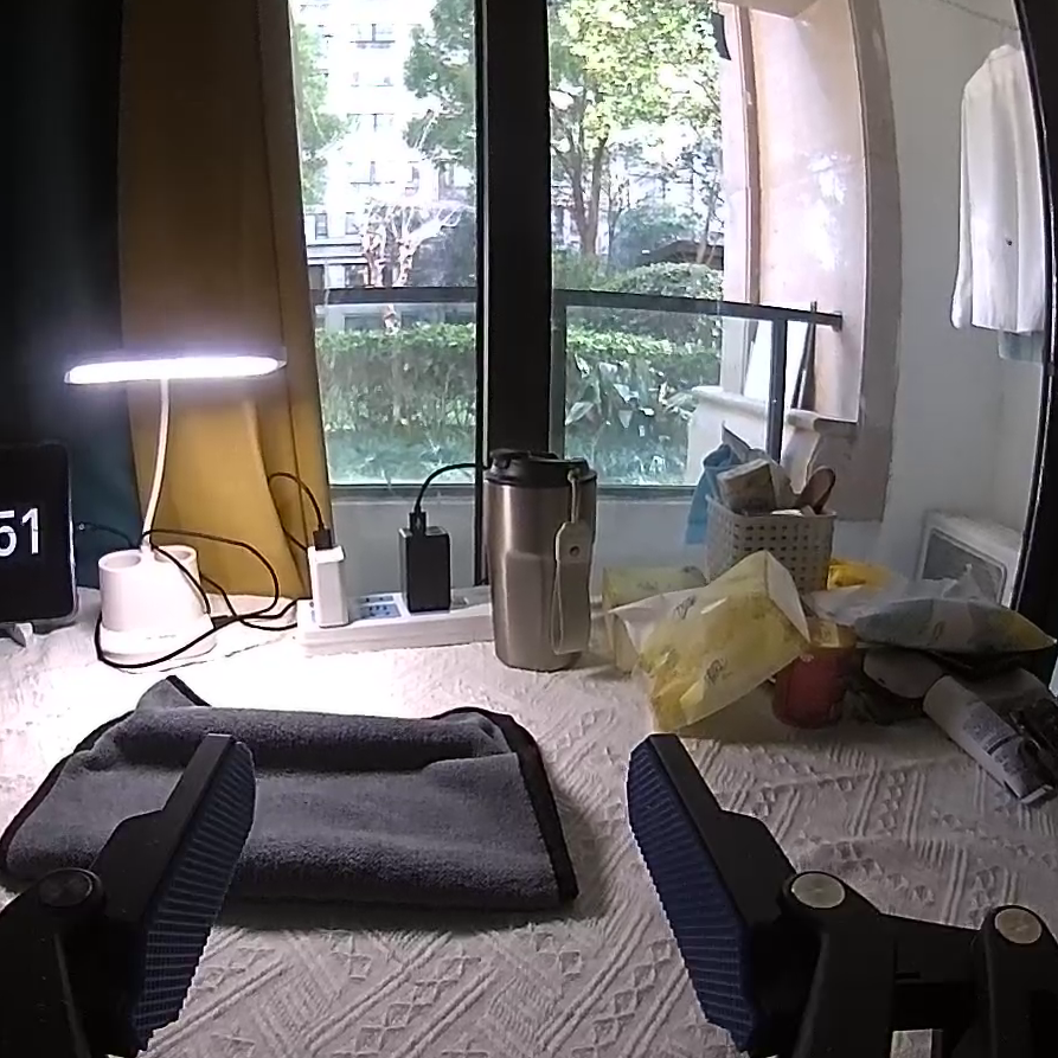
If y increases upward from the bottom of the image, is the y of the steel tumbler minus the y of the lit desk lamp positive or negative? negative
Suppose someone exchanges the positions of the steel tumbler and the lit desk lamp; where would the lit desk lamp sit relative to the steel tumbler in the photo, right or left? right
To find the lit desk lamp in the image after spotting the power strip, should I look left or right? left
